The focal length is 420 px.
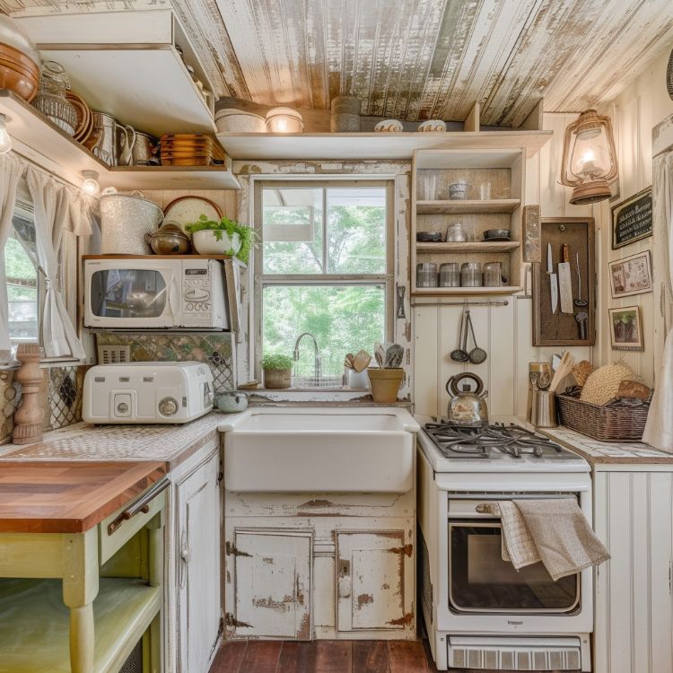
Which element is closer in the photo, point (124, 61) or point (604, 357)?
point (124, 61)

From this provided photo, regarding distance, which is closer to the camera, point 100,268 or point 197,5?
point 197,5

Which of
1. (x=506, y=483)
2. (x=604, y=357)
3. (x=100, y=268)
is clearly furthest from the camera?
(x=604, y=357)

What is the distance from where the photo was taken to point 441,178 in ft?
8.16

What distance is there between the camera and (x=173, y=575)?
137 cm

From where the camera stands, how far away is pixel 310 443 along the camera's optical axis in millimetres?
1793

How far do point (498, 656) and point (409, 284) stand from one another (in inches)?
68.6

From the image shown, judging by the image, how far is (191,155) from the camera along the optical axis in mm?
2164

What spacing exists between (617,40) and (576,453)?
1.81 metres

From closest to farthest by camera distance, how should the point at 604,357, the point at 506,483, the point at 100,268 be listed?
the point at 506,483
the point at 100,268
the point at 604,357

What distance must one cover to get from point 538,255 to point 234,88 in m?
1.83

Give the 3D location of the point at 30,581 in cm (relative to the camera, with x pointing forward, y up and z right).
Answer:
(138, -79, -99)

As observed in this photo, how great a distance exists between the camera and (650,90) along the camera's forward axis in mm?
2041

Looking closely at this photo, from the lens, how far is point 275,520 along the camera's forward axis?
188 cm

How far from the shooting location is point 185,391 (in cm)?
181

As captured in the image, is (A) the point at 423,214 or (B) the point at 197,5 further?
(A) the point at 423,214

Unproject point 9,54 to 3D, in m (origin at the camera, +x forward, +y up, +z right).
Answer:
(1.35, 0.90, -1.04)

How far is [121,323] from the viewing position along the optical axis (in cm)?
203

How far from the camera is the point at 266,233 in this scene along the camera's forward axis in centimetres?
250

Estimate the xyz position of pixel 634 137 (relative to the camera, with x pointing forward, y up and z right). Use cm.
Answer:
(214, 100, 151)

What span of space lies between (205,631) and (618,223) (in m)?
2.74

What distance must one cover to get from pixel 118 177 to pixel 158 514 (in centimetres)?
171

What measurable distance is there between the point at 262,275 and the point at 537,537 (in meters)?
1.84
